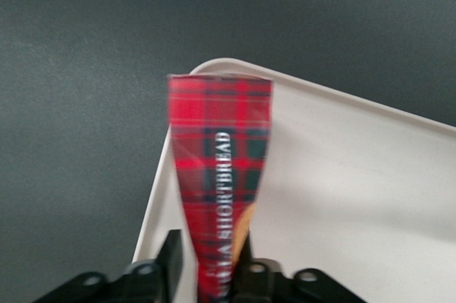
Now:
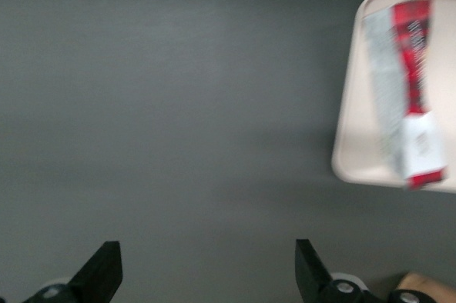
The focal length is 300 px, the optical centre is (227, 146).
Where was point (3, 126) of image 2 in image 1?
out of view
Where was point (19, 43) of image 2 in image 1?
out of view
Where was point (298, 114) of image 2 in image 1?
[44, 266]
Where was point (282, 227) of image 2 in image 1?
out of view
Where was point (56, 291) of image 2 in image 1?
on the gripper
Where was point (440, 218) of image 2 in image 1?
out of view
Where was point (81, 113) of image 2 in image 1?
out of view
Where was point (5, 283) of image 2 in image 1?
out of view
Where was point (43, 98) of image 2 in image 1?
out of view
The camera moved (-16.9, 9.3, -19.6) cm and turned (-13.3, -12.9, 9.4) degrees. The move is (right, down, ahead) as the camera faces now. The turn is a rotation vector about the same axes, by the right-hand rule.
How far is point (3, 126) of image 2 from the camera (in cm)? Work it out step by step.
In image 1: out of view, so can't triangulate
Depth by eye ≈ 48.6 cm
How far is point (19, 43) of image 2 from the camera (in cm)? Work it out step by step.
In image 1: out of view, so can't triangulate
Depth by eye ≈ 45.0 cm
